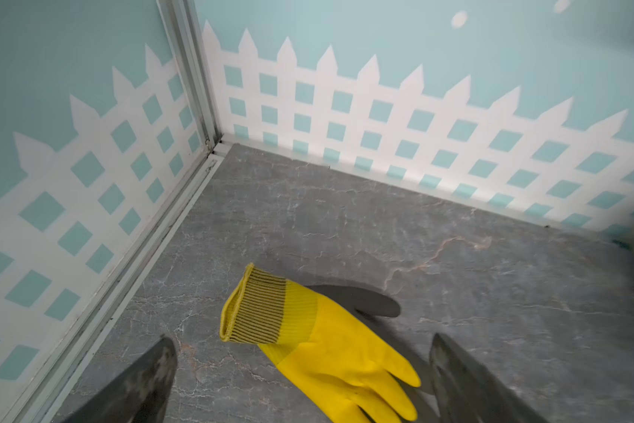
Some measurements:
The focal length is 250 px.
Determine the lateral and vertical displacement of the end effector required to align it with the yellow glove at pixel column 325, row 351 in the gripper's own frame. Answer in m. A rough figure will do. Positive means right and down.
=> (0.03, 0.14)
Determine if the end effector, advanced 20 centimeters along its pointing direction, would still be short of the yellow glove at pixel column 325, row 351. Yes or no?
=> no
